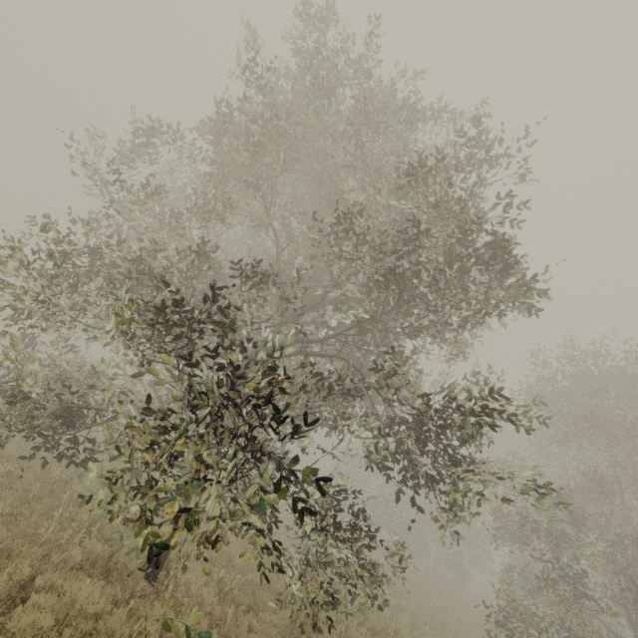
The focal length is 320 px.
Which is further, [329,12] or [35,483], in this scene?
[35,483]

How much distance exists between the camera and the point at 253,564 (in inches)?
448

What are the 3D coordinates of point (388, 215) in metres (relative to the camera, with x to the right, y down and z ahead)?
(1.62, -2.41, 7.46)

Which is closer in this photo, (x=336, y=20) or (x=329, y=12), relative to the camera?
(x=329, y=12)

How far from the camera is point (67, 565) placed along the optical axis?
6.54m

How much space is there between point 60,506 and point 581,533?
17393mm

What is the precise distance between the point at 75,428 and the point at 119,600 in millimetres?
3743

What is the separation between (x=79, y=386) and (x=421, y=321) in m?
13.1

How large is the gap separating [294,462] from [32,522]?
6769 millimetres

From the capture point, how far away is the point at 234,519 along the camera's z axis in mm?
3473

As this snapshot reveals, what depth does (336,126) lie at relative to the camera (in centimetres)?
883

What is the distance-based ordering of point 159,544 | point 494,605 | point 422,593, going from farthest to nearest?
1. point 494,605
2. point 422,593
3. point 159,544

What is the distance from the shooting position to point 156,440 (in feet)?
13.0

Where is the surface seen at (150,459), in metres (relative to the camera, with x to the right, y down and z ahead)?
(-1.99, 1.65, 3.76)

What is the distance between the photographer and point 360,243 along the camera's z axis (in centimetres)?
700

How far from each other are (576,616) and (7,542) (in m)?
16.1

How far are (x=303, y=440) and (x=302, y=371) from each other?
597 cm

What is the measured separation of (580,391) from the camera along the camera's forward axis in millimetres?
15219

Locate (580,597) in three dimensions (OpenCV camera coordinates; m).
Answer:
(8.43, 8.98, 10.28)

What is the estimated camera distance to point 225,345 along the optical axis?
16.7 feet

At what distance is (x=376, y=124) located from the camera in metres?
8.96

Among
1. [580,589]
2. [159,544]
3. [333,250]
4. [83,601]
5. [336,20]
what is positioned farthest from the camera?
[580,589]

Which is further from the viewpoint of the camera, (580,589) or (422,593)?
(422,593)
